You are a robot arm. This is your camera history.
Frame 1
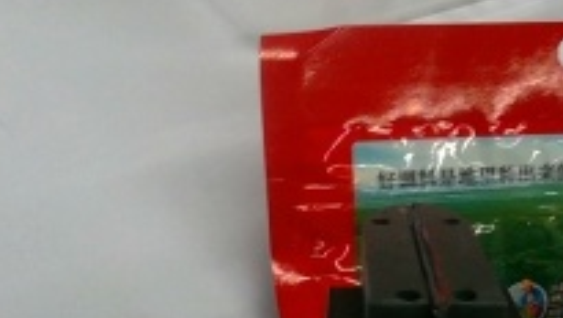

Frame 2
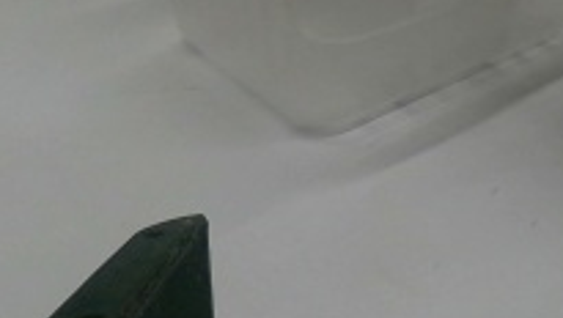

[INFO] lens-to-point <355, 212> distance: 23 cm
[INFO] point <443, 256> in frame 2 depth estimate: 22 cm
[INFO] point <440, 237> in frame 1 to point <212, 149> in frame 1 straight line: 11 cm
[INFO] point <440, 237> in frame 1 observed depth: 9 cm
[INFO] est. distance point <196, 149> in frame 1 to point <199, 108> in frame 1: 2 cm
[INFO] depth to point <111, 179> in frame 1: 17 cm
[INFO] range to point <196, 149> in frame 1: 19 cm
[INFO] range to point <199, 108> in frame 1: 20 cm
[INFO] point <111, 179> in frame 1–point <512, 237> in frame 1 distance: 11 cm
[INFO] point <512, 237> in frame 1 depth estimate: 15 cm
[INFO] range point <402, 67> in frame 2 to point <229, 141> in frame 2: 9 cm
